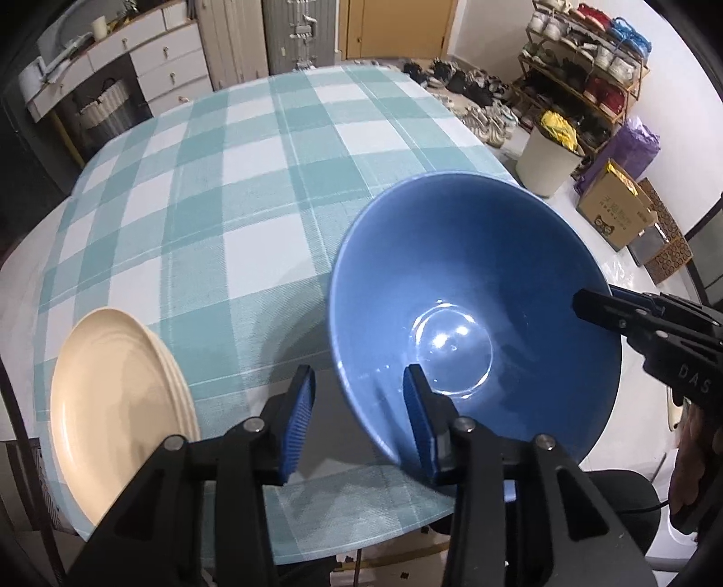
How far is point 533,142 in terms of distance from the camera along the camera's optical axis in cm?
79.1

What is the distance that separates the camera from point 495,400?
0.166 m

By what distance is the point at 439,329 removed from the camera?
18.5 centimetres

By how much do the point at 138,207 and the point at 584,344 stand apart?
1.528 ft

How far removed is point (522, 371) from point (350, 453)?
135 mm

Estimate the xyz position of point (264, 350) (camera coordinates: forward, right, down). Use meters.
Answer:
(0.200, -0.072, 0.038)

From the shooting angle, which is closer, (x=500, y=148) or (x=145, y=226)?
(x=145, y=226)

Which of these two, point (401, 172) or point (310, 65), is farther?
point (310, 65)

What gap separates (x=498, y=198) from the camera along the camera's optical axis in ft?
0.482

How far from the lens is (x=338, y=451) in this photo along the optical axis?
6.87 inches

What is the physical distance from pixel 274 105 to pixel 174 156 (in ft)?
0.568

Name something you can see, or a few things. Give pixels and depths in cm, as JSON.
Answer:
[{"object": "table", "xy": [252, 190], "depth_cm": 26.4}]

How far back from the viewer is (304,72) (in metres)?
0.405

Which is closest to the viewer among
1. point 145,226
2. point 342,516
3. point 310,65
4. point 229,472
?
point 229,472

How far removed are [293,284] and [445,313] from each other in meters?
0.122

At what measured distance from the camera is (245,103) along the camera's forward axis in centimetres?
35.1

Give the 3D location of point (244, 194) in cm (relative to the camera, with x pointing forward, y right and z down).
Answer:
(26.2, -12.2, -11.2)

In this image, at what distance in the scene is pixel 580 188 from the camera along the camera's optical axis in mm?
983
